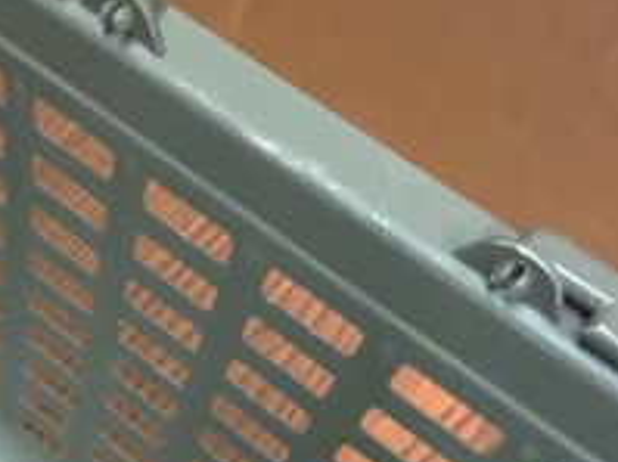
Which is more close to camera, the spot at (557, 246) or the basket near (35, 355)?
spot at (557, 246)
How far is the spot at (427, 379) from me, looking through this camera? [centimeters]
24.4
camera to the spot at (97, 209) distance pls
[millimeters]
308
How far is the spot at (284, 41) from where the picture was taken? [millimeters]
534
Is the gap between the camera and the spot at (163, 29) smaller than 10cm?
no
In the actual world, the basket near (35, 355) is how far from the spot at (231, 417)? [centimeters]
9.5
